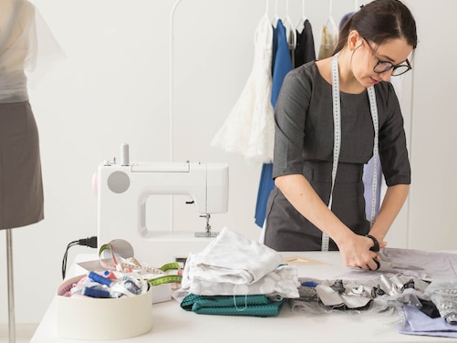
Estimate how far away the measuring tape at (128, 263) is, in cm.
204.9
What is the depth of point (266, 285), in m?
1.772
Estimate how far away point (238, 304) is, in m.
1.744
